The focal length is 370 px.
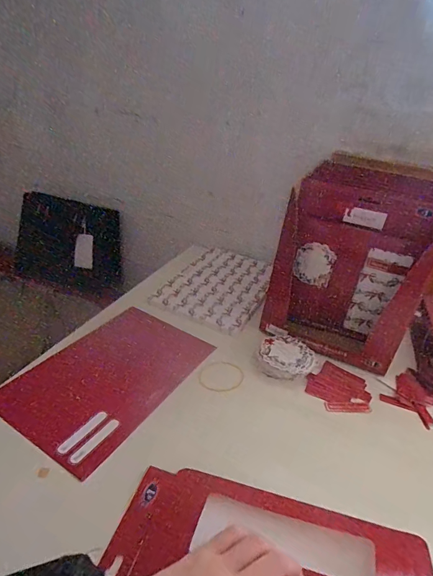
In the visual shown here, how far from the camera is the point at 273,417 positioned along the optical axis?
46.4 cm

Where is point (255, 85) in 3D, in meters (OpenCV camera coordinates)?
(0.074, -0.392, 0.715)

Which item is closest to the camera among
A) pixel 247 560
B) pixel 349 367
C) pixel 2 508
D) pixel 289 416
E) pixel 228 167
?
pixel 247 560

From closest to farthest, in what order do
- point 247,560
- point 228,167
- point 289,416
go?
point 247,560, point 289,416, point 228,167

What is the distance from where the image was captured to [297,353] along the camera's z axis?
53.3 cm

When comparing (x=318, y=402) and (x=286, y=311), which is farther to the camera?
(x=286, y=311)

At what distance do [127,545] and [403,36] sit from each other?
2.595 feet

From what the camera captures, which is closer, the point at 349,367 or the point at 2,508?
the point at 2,508

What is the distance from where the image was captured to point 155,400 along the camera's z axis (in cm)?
47.7

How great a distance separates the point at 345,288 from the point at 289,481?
11.63 inches

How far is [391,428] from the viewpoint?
46.7cm

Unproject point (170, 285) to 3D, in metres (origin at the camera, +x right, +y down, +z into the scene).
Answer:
(-0.085, -0.005, 0.686)

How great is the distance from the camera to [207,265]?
2.501 ft

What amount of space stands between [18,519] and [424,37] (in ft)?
2.779

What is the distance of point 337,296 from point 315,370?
0.398 feet

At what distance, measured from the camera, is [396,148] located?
0.662m

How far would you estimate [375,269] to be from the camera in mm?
544

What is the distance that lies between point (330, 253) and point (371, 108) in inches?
12.14

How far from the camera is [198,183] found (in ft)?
2.597

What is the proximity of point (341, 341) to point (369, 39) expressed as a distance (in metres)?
0.506

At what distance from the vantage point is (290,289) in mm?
582

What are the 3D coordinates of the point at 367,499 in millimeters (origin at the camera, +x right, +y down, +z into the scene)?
(160, 224, 390)

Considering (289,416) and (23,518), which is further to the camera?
(289,416)
